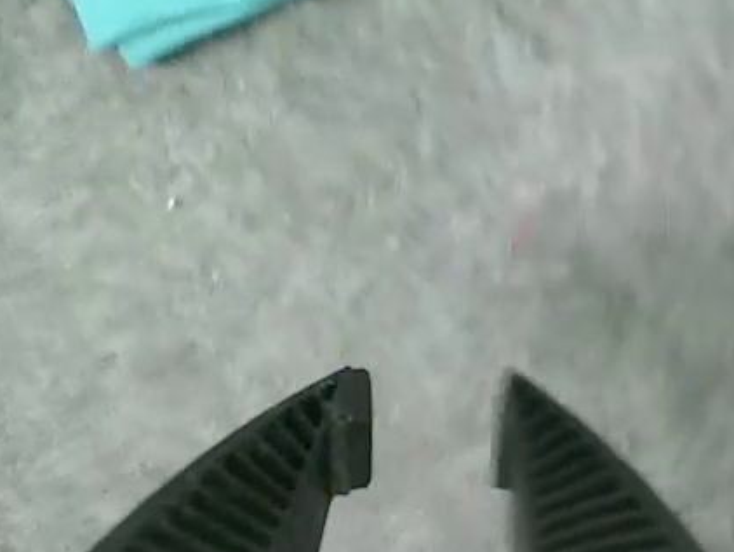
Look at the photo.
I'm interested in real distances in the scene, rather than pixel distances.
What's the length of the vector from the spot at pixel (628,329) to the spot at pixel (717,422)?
41 millimetres
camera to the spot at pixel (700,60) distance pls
197 millimetres
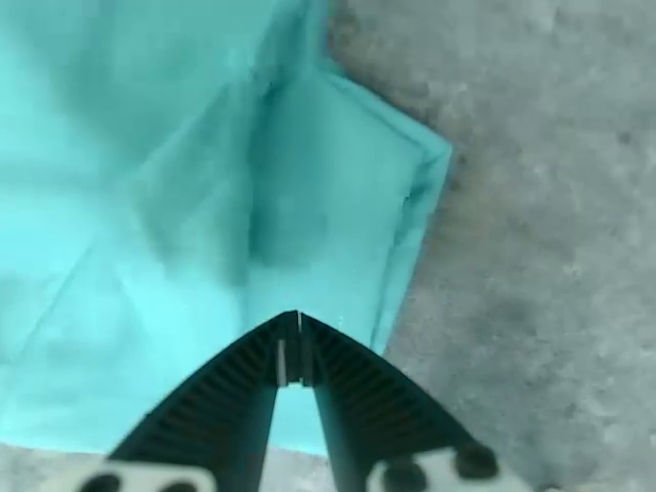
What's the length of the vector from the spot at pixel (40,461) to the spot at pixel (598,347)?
209 millimetres
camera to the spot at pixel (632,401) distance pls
163 millimetres
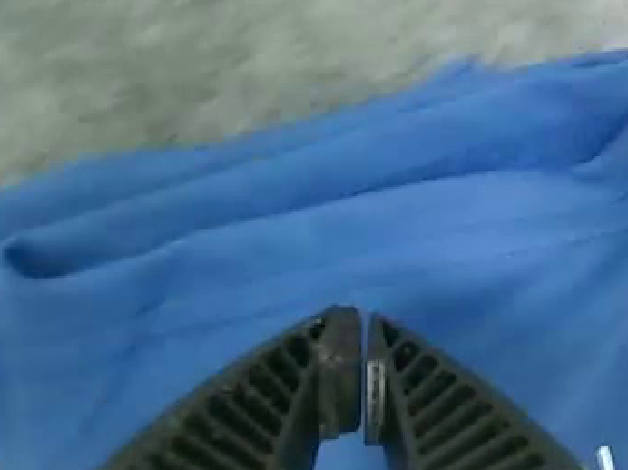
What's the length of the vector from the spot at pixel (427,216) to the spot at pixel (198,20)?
60 millimetres
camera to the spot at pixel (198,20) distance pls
166 millimetres
